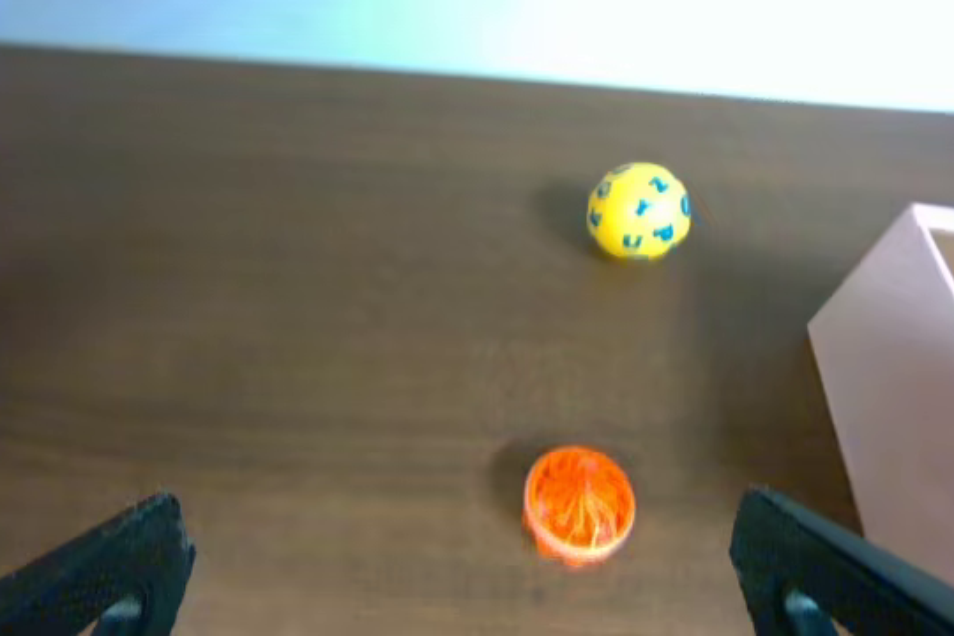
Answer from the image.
Operator: Seen from the camera, would moving rightward make the gripper's sideways miss of the yellow ball worse?
Robot: No.
Operator: Where would you grab the yellow ball, its left or right side, to pull it out toward the nearest side edge of the image?
Robot: Right.
